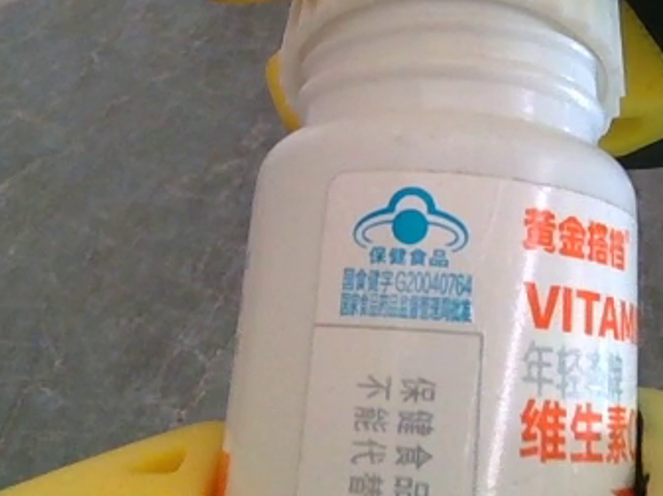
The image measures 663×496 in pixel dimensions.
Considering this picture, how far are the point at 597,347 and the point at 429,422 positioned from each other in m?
0.018

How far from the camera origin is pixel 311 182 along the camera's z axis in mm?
73

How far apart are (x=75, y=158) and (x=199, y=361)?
15.2 cm

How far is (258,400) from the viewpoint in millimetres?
72

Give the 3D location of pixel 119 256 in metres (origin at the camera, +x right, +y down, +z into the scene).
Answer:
(-0.103, 0.003, 0.394)

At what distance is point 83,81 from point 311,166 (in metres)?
0.447

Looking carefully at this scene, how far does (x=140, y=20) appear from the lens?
534 mm

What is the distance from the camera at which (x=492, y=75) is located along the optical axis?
0.074 metres

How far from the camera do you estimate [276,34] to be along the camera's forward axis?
536 mm

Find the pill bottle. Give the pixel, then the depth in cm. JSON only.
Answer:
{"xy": [447, 337], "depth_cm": 6.6}

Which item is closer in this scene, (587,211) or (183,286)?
(587,211)

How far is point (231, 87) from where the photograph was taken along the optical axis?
49.0cm

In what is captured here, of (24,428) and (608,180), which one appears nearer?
(608,180)

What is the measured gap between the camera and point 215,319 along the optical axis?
37.3 cm

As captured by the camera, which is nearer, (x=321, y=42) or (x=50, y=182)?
(x=321, y=42)

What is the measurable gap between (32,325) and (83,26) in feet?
0.799

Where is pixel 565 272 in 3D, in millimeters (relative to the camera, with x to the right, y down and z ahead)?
(21, 2, 69)

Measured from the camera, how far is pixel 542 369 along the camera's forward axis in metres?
0.067
